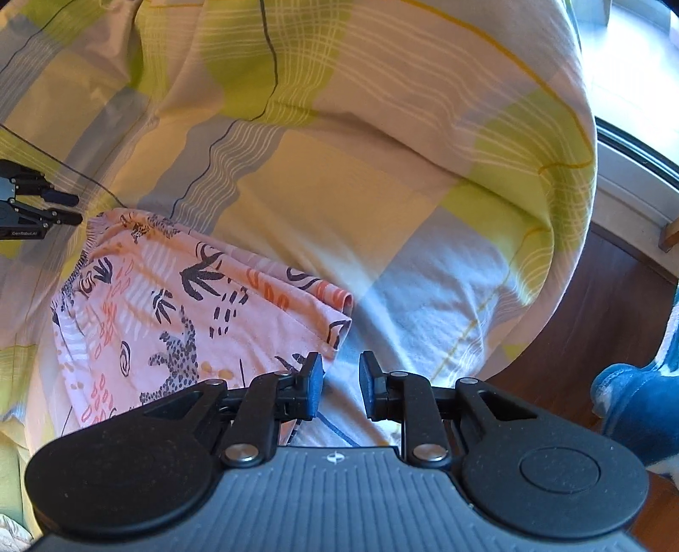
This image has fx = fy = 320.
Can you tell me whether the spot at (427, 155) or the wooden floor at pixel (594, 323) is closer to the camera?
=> The spot at (427, 155).
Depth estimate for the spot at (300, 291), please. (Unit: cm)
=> 19.1 cm.
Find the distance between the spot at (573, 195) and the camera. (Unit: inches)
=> 6.6 in.
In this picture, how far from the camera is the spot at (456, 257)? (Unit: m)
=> 0.188 m.
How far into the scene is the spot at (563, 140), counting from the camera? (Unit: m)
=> 0.142 m.
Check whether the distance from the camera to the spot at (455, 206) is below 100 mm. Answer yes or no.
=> No.
